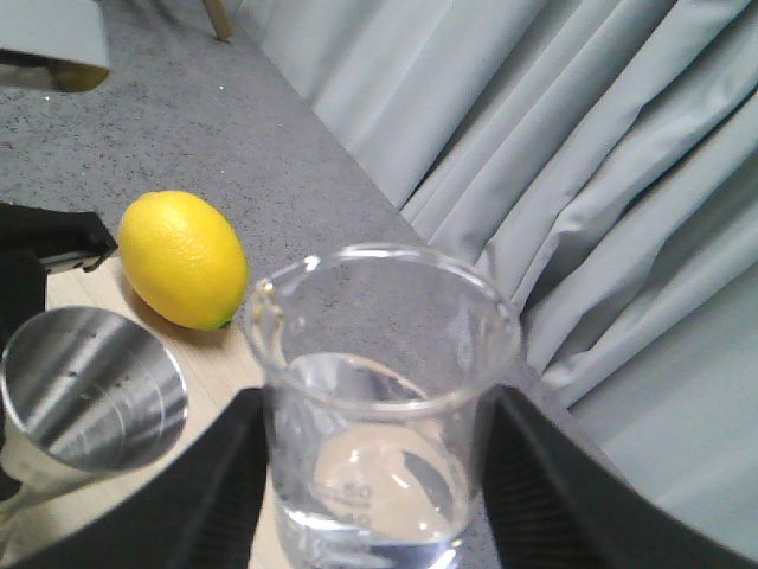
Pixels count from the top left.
Reading the photo row by row from the bottom, which of the lemon or the jigger would you reach first?
the jigger
Would the lemon need a longer hook than the jigger to pull it in to the camera?
yes
For the lemon and the jigger to be equally far from the camera by moving only the jigger, should the jigger go toward the camera or away from the camera?
away from the camera
